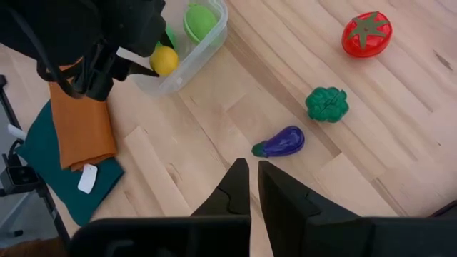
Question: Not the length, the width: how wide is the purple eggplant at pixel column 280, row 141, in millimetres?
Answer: That'd be about 28mm.

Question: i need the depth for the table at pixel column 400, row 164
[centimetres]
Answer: Looks like 28.9cm.

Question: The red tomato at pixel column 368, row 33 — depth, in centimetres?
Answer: I'd say 27.7cm.

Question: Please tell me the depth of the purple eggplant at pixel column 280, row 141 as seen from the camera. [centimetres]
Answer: Roughly 30.9cm from the viewpoint.

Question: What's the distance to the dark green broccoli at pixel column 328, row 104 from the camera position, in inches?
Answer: About 10.8in from the camera.

